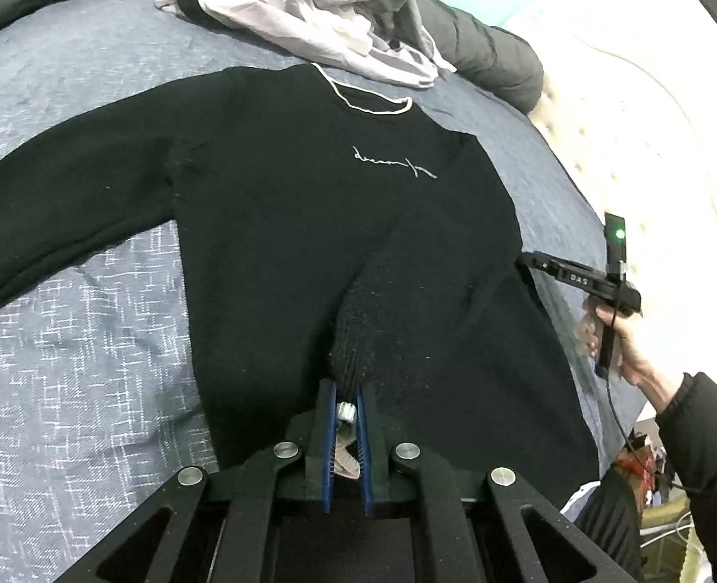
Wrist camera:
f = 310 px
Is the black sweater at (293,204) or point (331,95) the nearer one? the black sweater at (293,204)
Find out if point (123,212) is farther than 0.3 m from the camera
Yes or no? no
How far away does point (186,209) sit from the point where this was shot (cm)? 18.2 cm
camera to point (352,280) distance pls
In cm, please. 22.6 cm
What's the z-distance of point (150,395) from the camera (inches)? 5.2 in
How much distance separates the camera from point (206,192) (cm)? 19.3 cm
